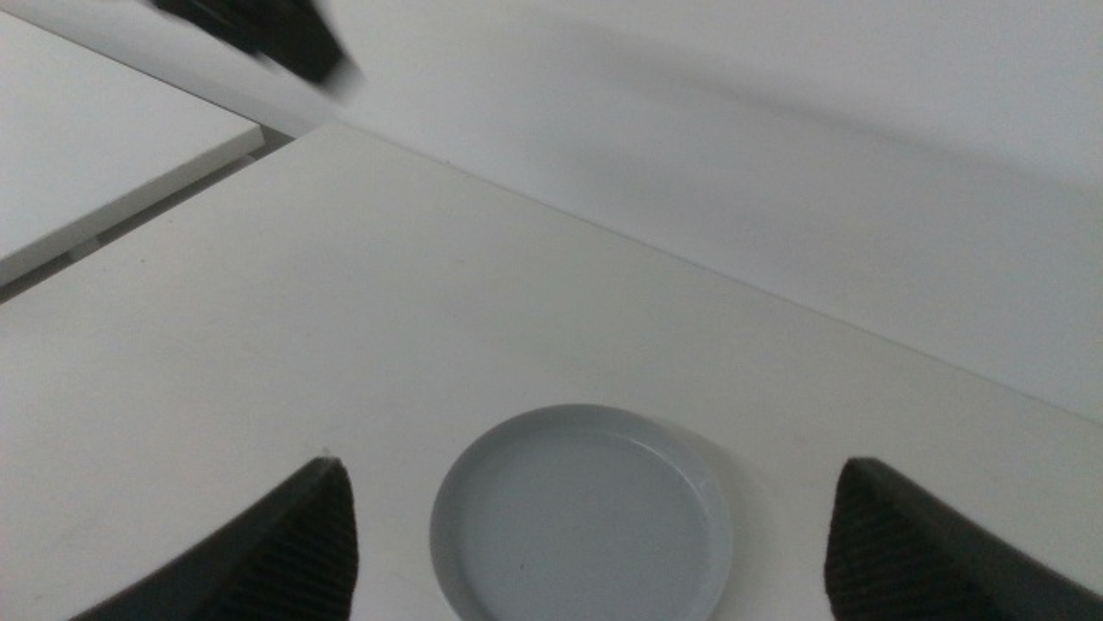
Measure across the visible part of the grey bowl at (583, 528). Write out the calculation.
Actual span ≈ 19.2 cm
Edge pixels: (433, 513), (731, 513)
Span in pixels = 731 - 433 = 298 px
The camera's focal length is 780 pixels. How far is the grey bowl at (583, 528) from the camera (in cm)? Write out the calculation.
Distance from the camera = focal length × actual span / span in pixels = 780 × 19.2 / 298 = 50.3 cm
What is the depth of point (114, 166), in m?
0.811
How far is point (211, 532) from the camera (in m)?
0.511
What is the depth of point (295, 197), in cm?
77.2
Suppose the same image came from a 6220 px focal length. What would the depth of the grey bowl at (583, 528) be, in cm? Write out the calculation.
Distance from the camera = focal length × actual span / span in pixels = 6220 × 19.2 / 298 = 400.8 cm
